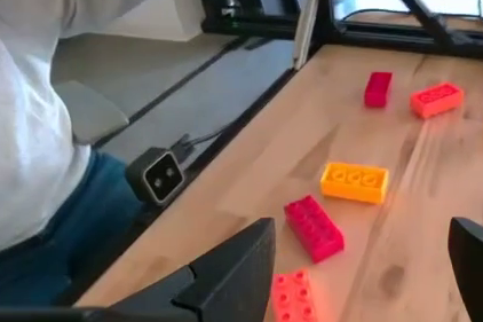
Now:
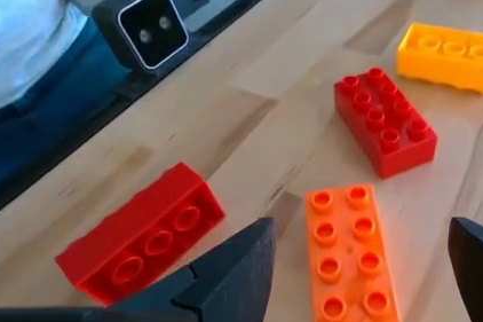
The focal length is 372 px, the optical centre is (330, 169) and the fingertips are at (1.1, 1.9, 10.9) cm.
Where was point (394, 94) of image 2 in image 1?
[319, 212]
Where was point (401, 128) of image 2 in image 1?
[323, 233]
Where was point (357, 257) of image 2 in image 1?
[300, 311]
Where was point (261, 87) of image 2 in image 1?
[236, 209]
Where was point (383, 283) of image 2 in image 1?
out of view
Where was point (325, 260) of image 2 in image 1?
[284, 314]
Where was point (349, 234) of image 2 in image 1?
[296, 298]
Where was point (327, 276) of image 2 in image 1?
out of view
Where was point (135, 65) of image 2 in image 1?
[150, 201]
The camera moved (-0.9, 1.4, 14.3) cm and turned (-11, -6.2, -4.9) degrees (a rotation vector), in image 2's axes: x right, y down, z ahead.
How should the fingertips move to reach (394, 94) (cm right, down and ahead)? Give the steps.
Match in image 1: (319, 212)
Lens distortion: small
Corrected for the turn = (319, 212) rotated by (11, 6.2, 4.9) degrees = (359, 141)
Shift in y = 141 − 94 = 47 px
Pixels from centre = 141 − 169 = -28 px
Depth = (focal length × move down − pixels from centre × move ahead) / shift = (372 × 1.4 − (-28) × 14.3) / 47 = (520.8 − (-400.4)) / 47 = 921.2 / 47 = 19.6 cm
Right of the camera = (x − centre x) × depth / focal length = (394 − 330) × 19.6 / 372 = 3.4 cm
Down from the camera = (y − centre y) × depth / focal length = (94 − 169) × 19.6 / 372 = -4.0 cm
Offset = (right, down, depth) − fingertips = (3.4, -4.0, 19.6) − (1.1, 1.9, 10.9) = (2.3, -5.9, 8.7) cm
If I closed now, would that point be between the fingertips? no
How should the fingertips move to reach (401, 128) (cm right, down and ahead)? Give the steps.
Match in image 1: (323, 233)
Lens distortion: small
Corrected for the turn = (323, 233) rotated by (11, 6.2, 4.9) degrees = (361, 162)
Shift in x = 361 − 401 = -40 px
Pixels from centre = 361 − 330 = 31 px
Depth = (focal length × move right − pixels from centre × move ahead) / shift = (372 × (-0.9) − 31 × 14.3) / (-40) = (-334.8 − 443.3) / (-40) = -778.1 / (-40) = 19.5 cm
Right of the camera = (x − centre x) × depth / focal length = (401 − 330) × 19.5 / 372 = 3.7 cm
Down from the camera = (y − centre y) × depth / focal length = (128 − 169) × 19.5 / 372 = -2.1 cm
Offset = (right, down, depth) − fingertips = (3.7, -2.1, 19.5) − (1.1, 1.9, 10.9) = (2.6, -4.0, 8.6) cm
If I closed now, would that point be between the fingertips? no
